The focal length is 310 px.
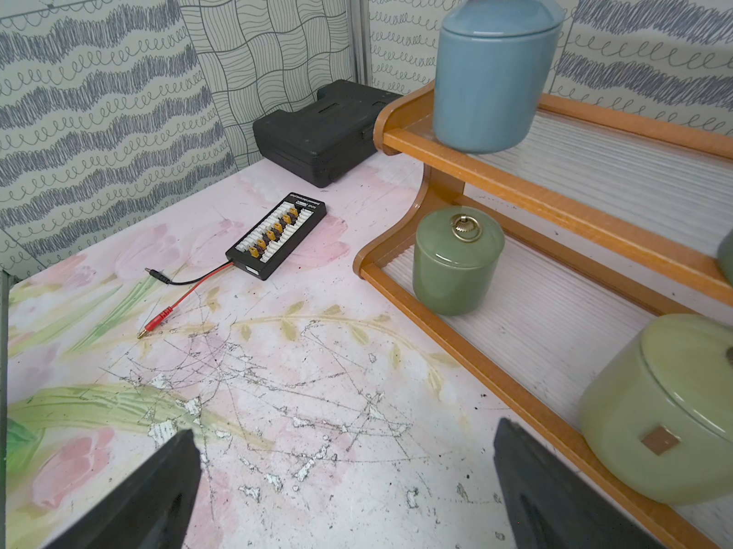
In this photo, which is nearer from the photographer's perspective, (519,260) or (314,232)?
(519,260)

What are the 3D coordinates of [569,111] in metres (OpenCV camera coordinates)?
(0.170, -0.129, 0.272)

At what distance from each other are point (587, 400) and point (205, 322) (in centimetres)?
36.9

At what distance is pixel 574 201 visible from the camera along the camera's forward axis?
7.82 inches

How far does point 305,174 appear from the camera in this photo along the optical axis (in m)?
0.497

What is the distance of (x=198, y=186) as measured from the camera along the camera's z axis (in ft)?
1.860

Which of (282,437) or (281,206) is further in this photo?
(281,206)

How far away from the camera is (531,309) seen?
33.2cm

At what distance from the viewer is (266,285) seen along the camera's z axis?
1.244 ft

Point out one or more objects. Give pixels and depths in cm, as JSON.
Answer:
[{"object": "black charging board", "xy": [278, 234], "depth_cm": 41.3}, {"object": "cream canister", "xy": [688, 409], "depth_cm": 17.2}, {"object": "black plastic case", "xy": [322, 127], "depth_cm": 49.6}, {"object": "sage green canister", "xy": [456, 261], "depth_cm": 26.1}]

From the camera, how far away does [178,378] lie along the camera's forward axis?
1.009 feet

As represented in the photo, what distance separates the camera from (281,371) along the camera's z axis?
30.8cm

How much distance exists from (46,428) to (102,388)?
0.053m

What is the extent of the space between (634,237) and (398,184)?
352 mm

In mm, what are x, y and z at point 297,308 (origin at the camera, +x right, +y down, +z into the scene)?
(-82, 37, 355)

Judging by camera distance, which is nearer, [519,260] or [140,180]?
[519,260]

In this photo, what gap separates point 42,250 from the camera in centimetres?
44.7

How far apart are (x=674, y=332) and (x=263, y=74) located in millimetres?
634
